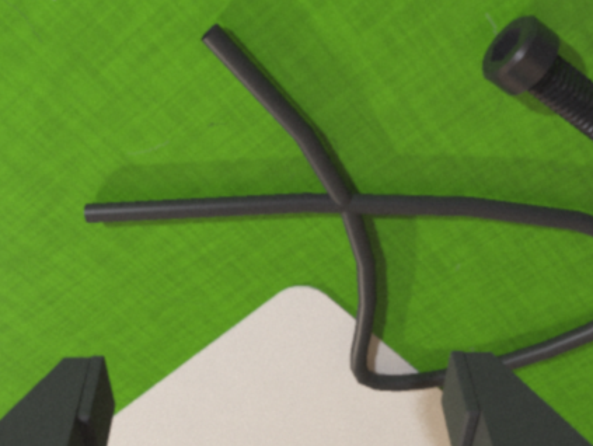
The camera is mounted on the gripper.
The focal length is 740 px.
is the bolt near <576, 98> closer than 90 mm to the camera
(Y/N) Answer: N.
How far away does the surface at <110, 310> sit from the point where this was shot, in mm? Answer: 252 mm.
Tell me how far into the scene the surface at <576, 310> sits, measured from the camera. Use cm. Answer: 25.3 cm.
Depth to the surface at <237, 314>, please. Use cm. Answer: 25.3 cm.
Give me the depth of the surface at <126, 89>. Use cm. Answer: 20.6 cm.
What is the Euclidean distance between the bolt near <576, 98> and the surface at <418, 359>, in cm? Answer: 11.2 cm.
